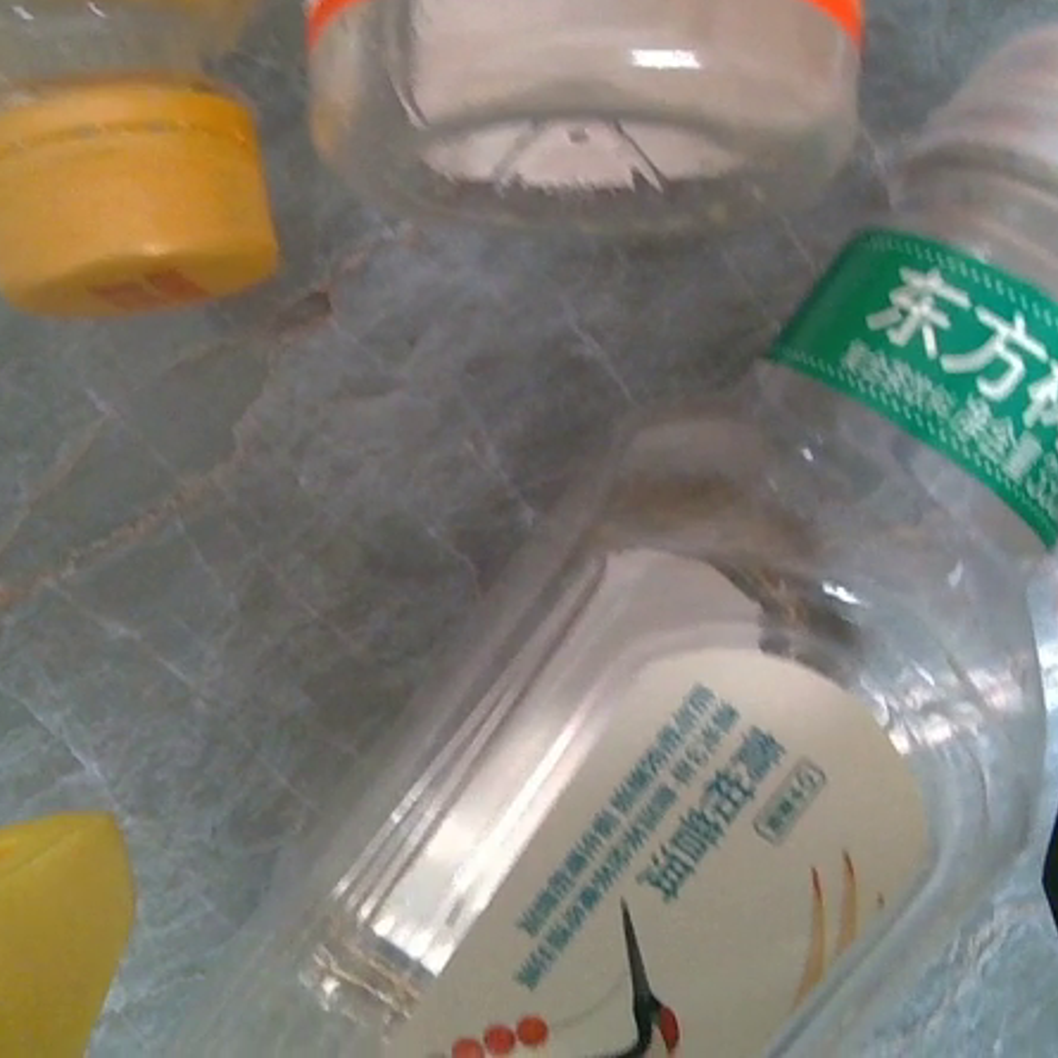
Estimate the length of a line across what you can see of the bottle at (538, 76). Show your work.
Real size ≈ 5.4 cm
Endpoints: (310, 76), (857, 76)
Size in pixels = 857 - 310 = 547 px
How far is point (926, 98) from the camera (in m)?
0.13
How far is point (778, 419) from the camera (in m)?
0.10
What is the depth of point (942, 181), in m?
0.10
